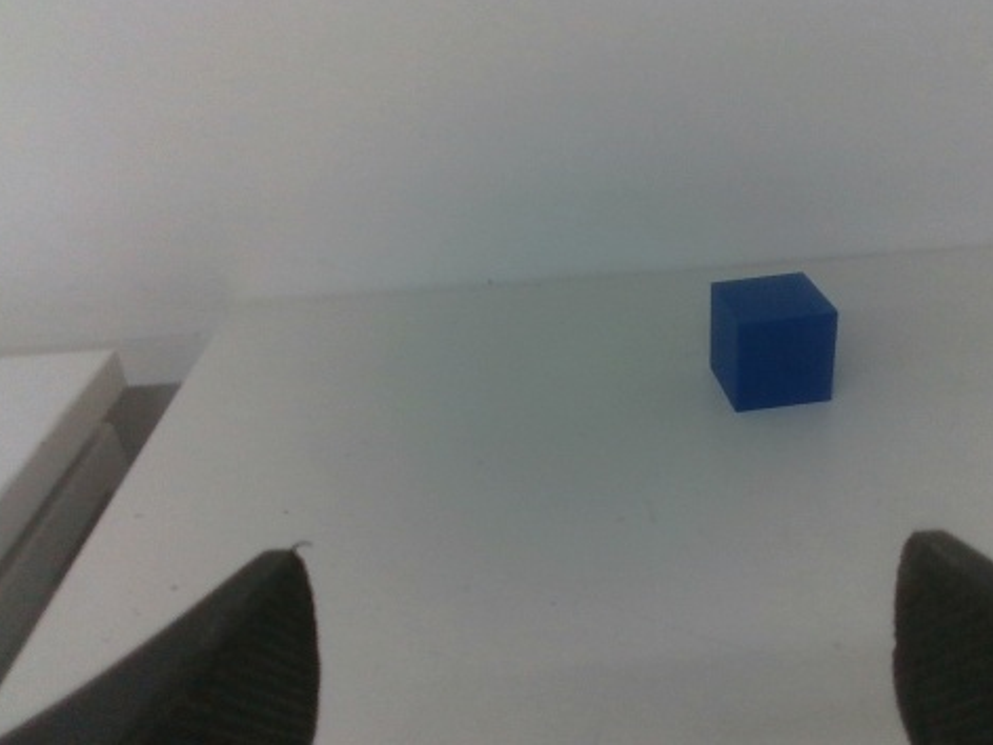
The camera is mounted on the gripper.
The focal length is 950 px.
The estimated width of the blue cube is sixty-one millimetres.
